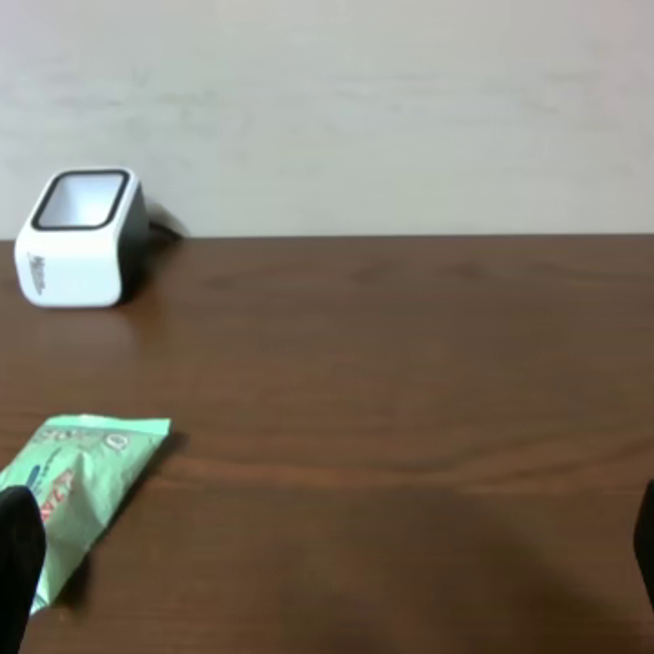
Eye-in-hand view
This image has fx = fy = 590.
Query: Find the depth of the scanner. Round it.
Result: 0.46 m
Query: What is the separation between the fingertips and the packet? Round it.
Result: 0.23 m
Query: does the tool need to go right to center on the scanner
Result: no
